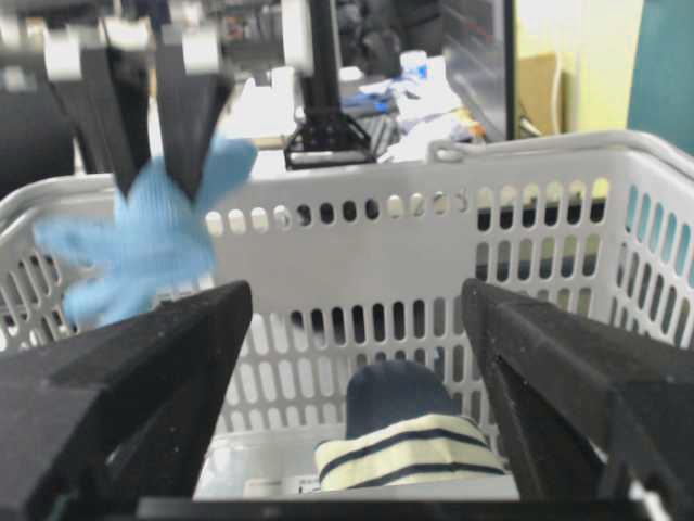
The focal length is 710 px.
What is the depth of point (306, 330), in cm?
43.5
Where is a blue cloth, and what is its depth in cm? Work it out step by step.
Location: (155, 249)
Opposite edges: (133, 183), (187, 280)
Size in the image = √((187 - 133)² + (280 - 183)²) = 111 px
Real size ≈ 4.4 cm
Distance from the camera = focal length · real size / size in the image = 710 · 4.4 / 111 = 28.1 cm
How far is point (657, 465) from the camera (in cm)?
7.7
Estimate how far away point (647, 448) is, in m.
0.077
